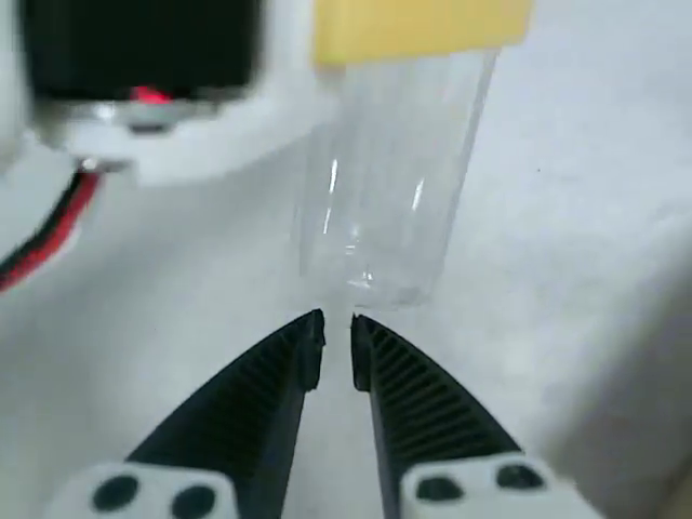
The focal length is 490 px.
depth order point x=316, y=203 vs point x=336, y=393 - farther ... point x=316, y=203
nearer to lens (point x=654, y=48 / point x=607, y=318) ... point x=607, y=318
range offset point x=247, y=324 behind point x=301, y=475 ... 37 millimeters
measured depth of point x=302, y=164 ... 255 millimeters
